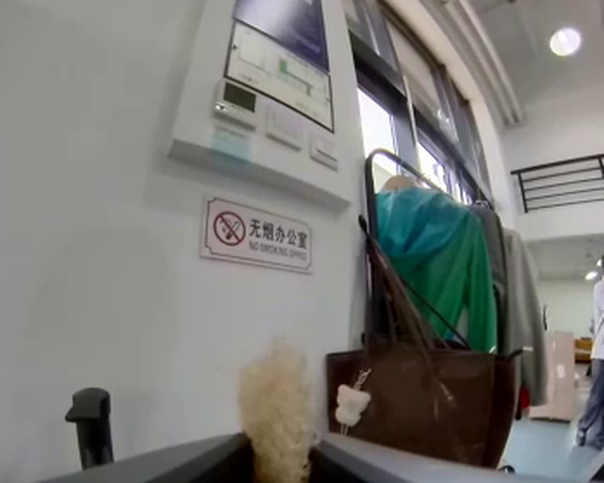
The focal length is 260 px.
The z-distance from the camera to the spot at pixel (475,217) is 676 mm.
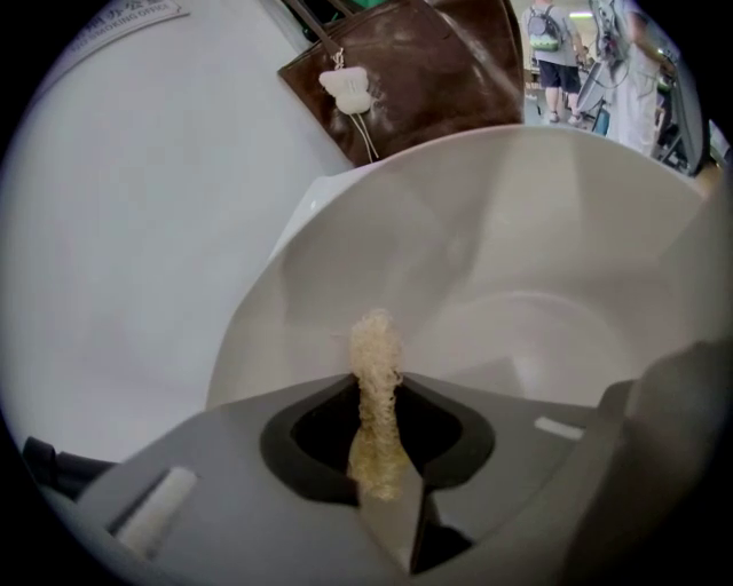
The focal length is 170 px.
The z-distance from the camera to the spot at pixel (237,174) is 147 mm.
